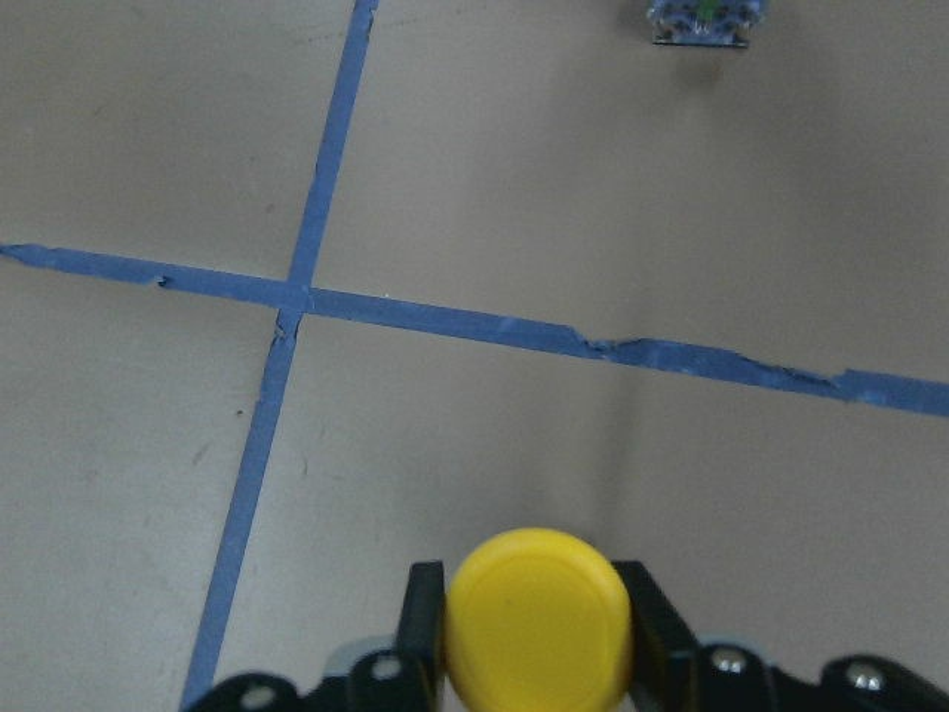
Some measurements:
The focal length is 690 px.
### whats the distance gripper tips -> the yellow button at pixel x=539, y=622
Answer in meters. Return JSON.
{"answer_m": 0.014}

